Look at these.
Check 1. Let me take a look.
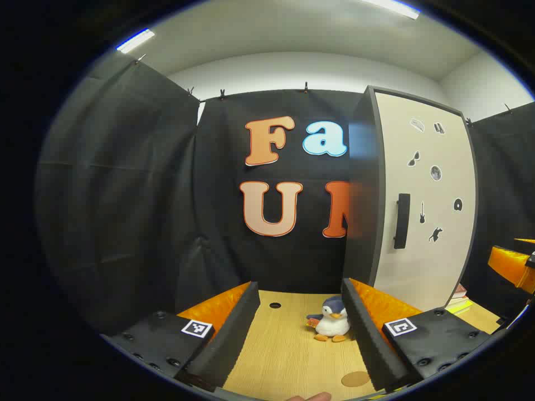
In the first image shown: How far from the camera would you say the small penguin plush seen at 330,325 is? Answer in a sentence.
It's 47.0 centimetres away.
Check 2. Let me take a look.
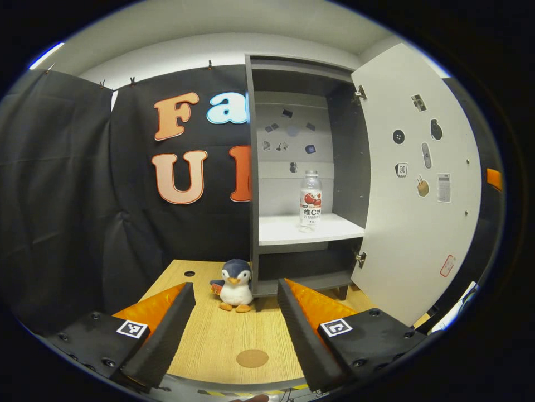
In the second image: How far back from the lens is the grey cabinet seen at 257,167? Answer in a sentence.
It's roughly 43.3 centimetres from the lens.
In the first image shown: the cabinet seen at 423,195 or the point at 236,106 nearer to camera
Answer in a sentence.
The cabinet seen at 423,195 is nearer the lens.
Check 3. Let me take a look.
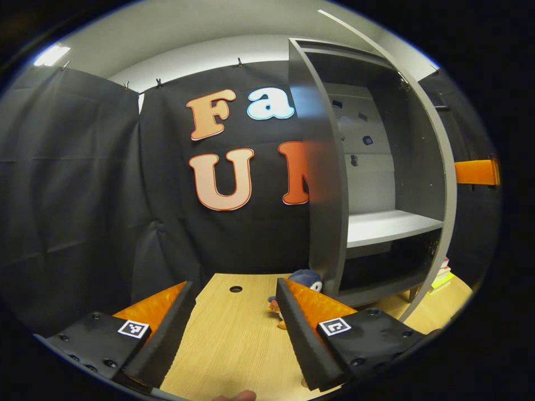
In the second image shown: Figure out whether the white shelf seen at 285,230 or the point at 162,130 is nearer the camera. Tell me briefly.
the white shelf seen at 285,230
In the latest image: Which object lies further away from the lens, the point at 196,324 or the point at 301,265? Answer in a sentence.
The point at 301,265 sits farther back.
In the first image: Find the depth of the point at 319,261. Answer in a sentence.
It's about 88.6 centimetres away.
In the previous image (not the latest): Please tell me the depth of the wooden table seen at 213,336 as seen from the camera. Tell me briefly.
Somewhere near 41.3 centimetres.
